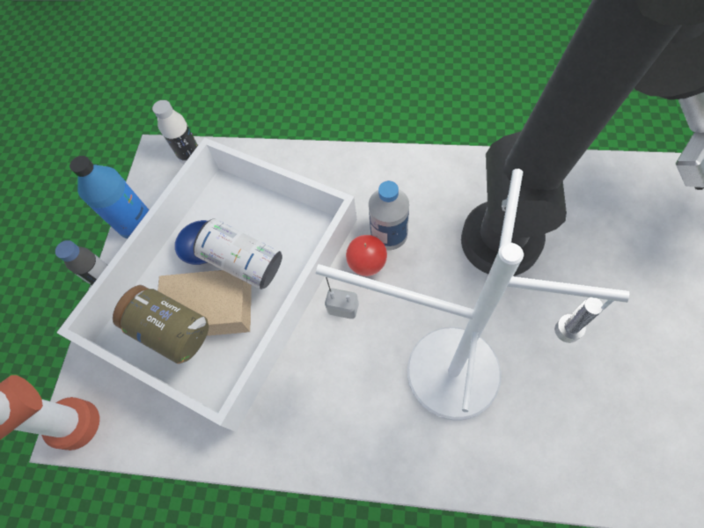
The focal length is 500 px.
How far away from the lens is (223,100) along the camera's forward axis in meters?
1.918

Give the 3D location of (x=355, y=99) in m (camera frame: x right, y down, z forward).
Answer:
(0.015, -0.616, 1.870)

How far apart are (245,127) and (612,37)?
1.586 metres

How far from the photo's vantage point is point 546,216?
65.3 cm

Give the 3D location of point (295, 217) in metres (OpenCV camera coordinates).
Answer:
(-0.101, -0.082, 0.887)

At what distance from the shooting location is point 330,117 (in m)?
1.843

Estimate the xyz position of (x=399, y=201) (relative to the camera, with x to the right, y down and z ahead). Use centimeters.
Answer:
(7.3, -9.5, 75.3)

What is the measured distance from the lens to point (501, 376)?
736 mm

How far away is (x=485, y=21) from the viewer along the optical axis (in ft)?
6.531

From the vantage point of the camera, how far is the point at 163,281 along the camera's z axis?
2.606ft

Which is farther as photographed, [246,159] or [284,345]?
[246,159]

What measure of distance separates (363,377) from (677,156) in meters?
0.680

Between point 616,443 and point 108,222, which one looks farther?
point 108,222

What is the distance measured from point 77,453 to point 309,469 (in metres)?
0.353

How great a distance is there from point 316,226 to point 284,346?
0.219 meters

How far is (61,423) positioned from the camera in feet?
2.282

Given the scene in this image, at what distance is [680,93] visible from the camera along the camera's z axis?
55.0 centimetres

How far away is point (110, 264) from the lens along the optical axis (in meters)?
0.793

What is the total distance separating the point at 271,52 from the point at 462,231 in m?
1.511

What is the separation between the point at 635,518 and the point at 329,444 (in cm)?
41.9

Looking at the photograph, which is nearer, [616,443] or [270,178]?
[616,443]
